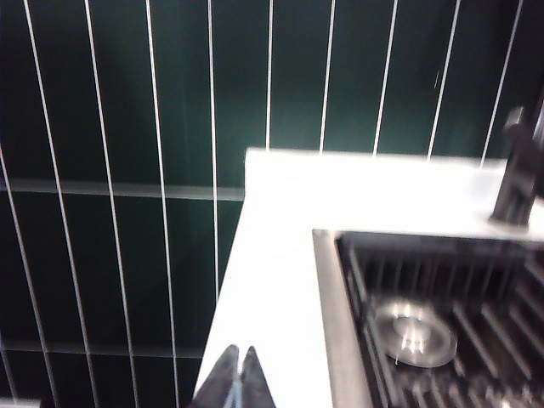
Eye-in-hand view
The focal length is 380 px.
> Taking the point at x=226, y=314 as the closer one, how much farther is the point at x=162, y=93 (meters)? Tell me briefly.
I'd say 0.210 m.
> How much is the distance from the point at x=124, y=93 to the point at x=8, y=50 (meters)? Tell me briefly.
Close to 0.158 m.
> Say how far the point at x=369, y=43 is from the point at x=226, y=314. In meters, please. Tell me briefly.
It comes to 0.385 m.
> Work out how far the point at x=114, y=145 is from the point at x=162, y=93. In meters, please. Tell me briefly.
About 0.105 m apart.
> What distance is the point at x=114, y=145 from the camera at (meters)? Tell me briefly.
The camera is 0.553 m from the point at x=114, y=145.
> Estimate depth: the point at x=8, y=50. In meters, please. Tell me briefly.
Somewhere near 0.507 m.
